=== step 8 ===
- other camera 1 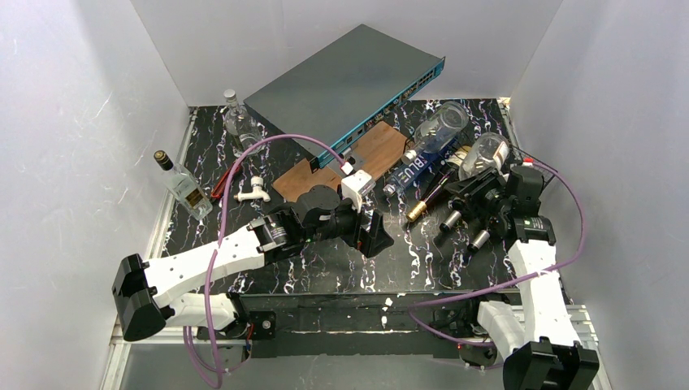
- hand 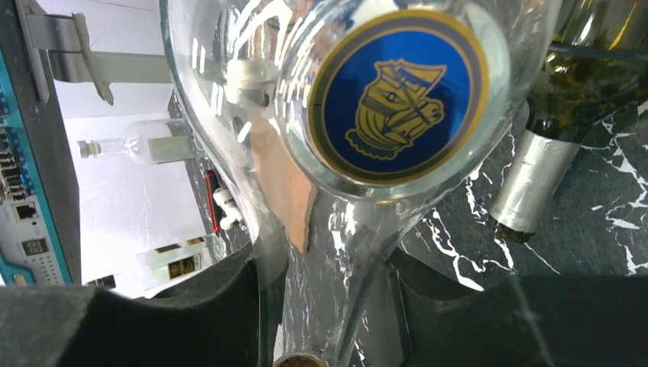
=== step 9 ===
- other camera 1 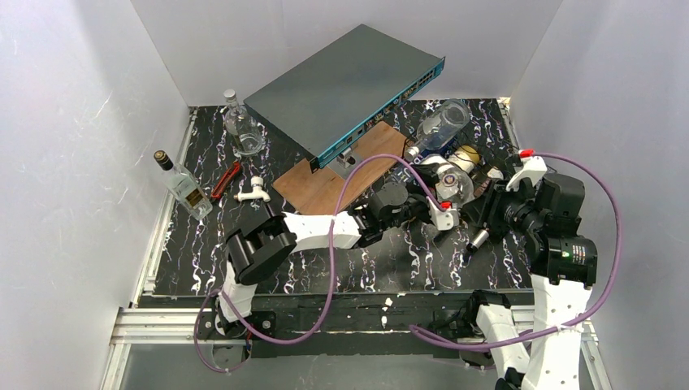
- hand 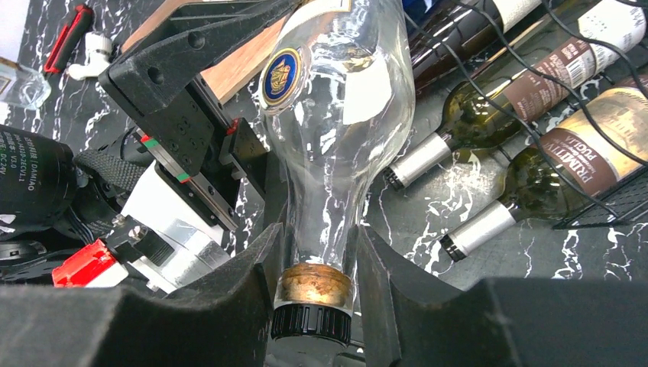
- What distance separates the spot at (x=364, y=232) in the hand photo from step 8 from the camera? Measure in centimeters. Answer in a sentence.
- The spot at (x=364, y=232) in the hand photo from step 8 sits about 8.6 cm away.
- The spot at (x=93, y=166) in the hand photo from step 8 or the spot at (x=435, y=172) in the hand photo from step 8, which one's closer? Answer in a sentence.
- I'd say the spot at (x=435, y=172) in the hand photo from step 8.
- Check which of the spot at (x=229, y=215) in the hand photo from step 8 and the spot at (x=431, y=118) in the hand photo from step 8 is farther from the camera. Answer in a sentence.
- The spot at (x=229, y=215) in the hand photo from step 8, it's more distant.
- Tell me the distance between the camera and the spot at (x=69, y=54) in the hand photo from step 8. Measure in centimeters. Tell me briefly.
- 32.4 cm or so.
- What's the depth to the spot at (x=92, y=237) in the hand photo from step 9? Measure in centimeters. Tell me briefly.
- Maybe 21.8 cm.
